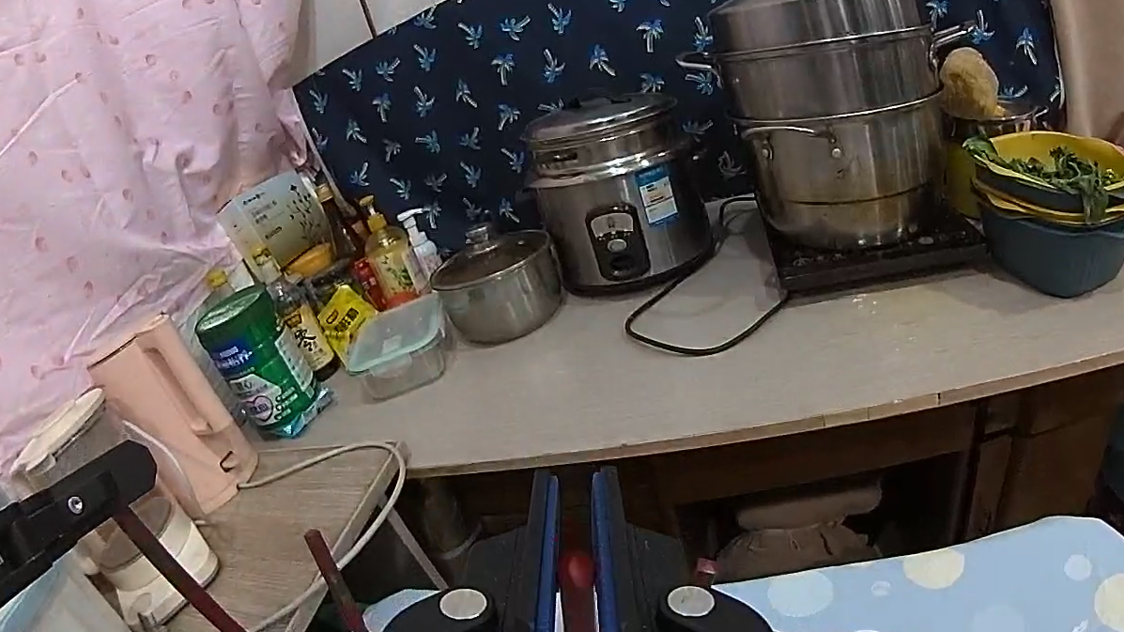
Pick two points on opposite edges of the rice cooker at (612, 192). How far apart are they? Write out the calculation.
Physical size ≈ 22.7 cm
Endpoints: (538, 207), (695, 176)
Size in the image = √((695 − 538)² + (207 − 176)²) = 160 px
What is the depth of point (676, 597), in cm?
7.7
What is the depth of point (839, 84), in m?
0.539
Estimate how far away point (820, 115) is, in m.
0.566
